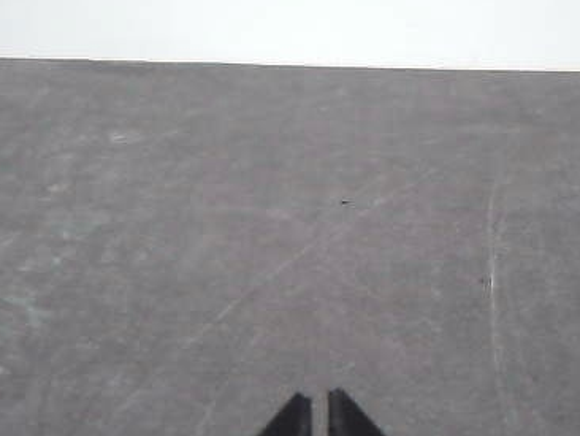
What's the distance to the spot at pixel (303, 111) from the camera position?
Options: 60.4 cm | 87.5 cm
60.4 cm
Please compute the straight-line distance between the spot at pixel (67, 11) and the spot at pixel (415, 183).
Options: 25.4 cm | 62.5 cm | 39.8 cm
39.8 cm
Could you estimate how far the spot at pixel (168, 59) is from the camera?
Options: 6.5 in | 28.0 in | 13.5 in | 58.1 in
28.0 in
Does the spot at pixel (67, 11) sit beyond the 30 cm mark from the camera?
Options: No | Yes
Yes
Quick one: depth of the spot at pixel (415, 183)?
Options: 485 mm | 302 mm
485 mm
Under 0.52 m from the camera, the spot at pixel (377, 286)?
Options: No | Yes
Yes
